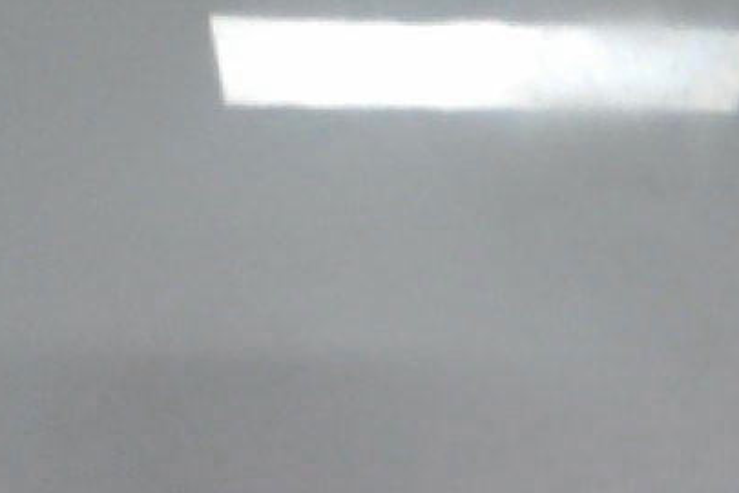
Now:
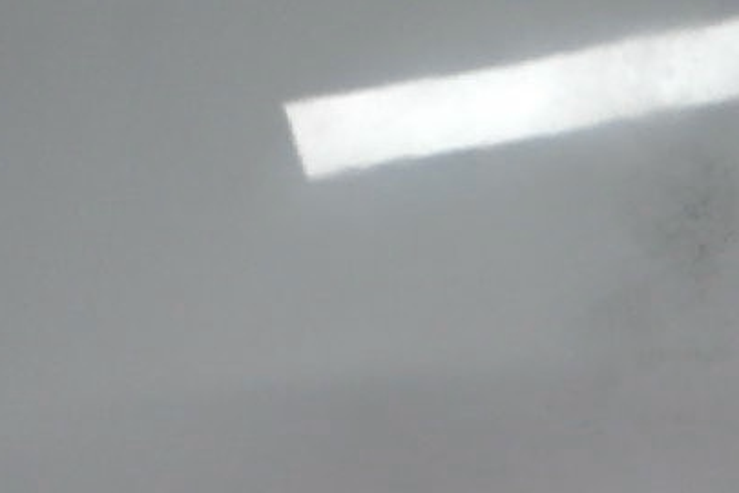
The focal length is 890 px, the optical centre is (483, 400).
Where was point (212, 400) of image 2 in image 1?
[79, 146]
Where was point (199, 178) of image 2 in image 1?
out of view
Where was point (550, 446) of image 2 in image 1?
[468, 273]
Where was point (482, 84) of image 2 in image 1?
out of view
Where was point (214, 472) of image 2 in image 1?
[66, 229]
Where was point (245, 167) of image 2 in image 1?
out of view
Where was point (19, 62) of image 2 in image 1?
out of view
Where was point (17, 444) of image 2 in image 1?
out of view
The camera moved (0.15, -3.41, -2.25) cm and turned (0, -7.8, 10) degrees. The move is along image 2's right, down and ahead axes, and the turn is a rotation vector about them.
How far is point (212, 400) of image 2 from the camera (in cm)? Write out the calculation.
Match in image 1: (79, 146)
Lens distortion: small
Without the rotation = (79, 146) rotated by (0, 7.8, -10) degrees = (182, 219)
Disparity in y = 219 − 400 = -181 px
Pixels from centre = 219 − 400 = -181 px
Depth = (focal length × move down − pixels from centre × move ahead) / disparity = (890 × (-3.41) − (-181) × (-2.25)) / (-181) = (-3034.9 − 407.25) / (-181) = -3442.15 / (-181) = 19.0 cm
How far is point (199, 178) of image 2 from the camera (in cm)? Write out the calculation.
Match in image 1: out of view, so can't triangulate
Depth by eye ≈ 19.8 cm
